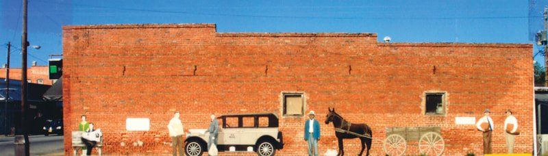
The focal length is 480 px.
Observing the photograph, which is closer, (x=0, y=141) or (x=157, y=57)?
(x=157, y=57)

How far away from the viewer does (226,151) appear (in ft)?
54.5

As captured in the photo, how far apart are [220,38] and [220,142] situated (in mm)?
3883

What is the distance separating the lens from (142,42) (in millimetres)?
17719

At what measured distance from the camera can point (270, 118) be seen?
16.6 meters

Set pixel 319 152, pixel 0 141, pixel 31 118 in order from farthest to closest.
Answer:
pixel 31 118 → pixel 0 141 → pixel 319 152

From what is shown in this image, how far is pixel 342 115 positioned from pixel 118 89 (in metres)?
8.35

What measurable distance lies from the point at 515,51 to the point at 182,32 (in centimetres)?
1235

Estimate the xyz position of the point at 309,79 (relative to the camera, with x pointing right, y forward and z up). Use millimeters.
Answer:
(1316, 17469, -63)

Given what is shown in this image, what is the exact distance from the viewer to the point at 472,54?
57.8 ft

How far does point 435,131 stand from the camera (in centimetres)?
1753

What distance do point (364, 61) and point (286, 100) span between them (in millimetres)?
3210

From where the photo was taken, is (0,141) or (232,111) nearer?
(232,111)

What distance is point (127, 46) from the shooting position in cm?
1773

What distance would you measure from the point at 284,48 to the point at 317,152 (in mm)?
4047

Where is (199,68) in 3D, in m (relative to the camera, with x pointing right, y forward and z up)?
(-2.73, 17.56, 0.37)

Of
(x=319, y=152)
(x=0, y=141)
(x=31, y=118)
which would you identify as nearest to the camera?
(x=319, y=152)

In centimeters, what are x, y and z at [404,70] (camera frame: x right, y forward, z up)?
(479, 1752, 26)

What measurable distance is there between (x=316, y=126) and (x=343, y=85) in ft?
7.77

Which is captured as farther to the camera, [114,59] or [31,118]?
[31,118]

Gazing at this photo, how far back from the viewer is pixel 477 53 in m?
17.6

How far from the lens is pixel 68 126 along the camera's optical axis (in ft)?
58.7

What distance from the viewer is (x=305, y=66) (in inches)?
688
